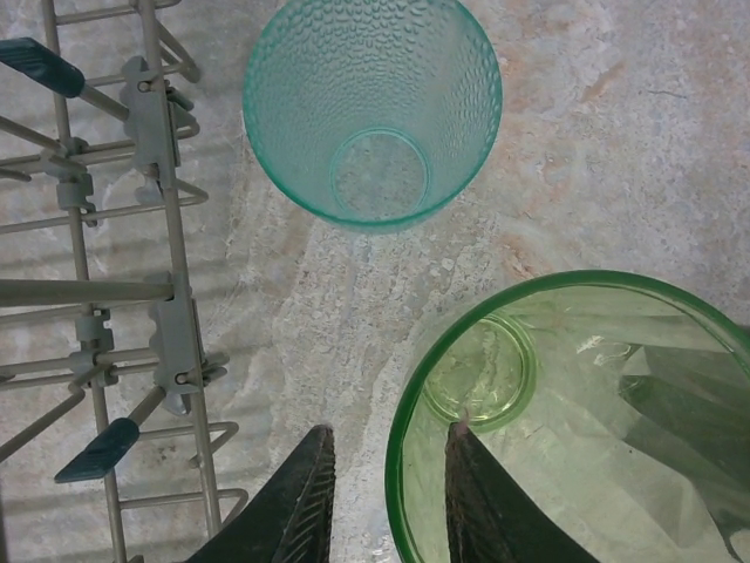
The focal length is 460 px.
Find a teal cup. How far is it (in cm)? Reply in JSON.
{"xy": [373, 113], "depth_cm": 21.7}
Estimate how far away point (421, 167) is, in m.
0.231
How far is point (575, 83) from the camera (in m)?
0.230
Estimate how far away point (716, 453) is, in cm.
18.4
